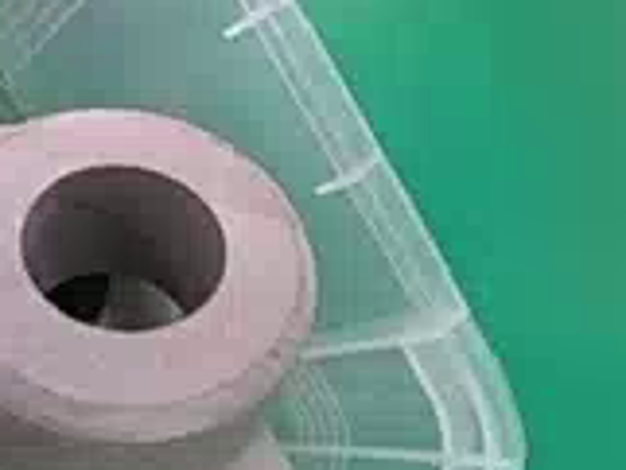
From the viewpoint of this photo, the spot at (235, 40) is 21.9 centimetres away.
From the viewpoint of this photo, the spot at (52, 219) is 21.7 centimetres away.
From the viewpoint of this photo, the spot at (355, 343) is 25.0 centimetres away.
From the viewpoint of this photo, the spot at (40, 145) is 20.7 centimetres away.
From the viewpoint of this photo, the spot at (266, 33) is 21.3 centimetres away.
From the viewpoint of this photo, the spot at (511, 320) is 47.0 centimetres away.
